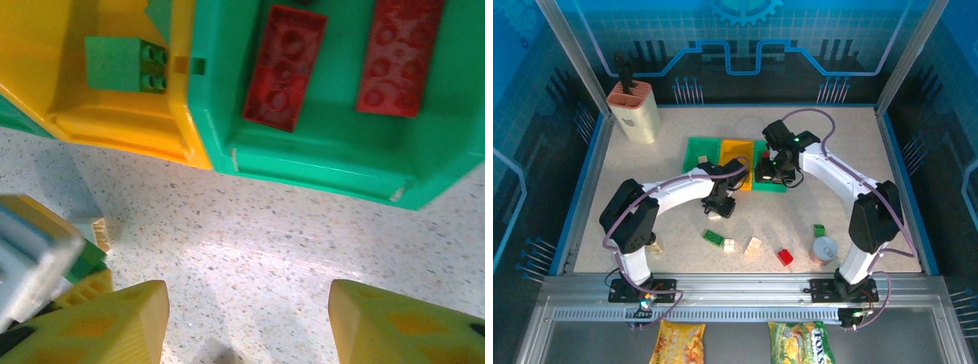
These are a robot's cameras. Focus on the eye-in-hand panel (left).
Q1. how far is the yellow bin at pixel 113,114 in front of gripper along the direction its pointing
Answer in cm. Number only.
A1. 13.4

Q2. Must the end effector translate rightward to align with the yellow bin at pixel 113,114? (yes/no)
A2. no

